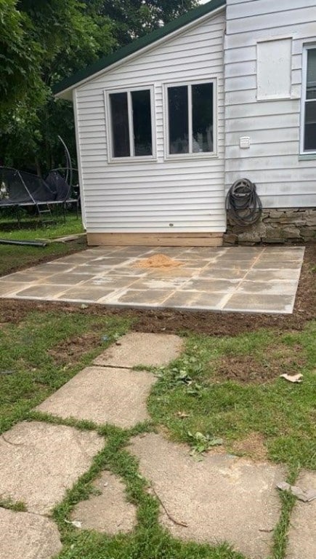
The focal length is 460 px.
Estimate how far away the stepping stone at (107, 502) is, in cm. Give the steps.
Edge pixels: (70, 516), (136, 516)
Real size ≈ 23.5 cm
Size in the image = 136 - 70 = 66 px
Depth = focal length * real size / size in the image = 460 * 23.5 / 66 = 163.8 cm
